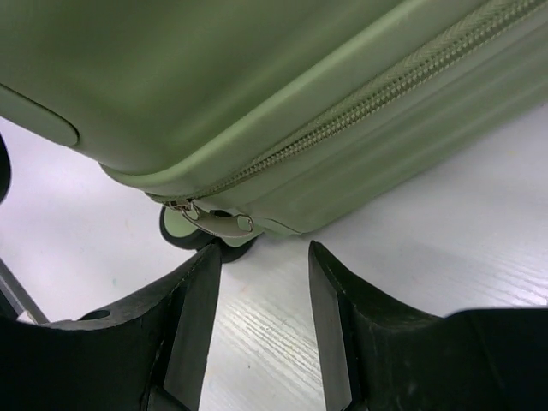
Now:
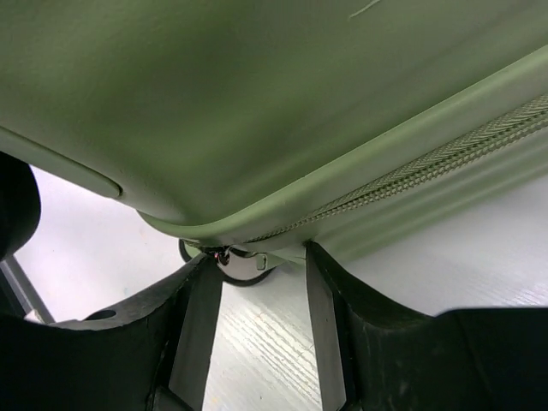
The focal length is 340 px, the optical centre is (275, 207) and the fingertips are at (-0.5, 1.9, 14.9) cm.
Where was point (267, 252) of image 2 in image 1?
[236, 211]
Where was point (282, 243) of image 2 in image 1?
[250, 195]
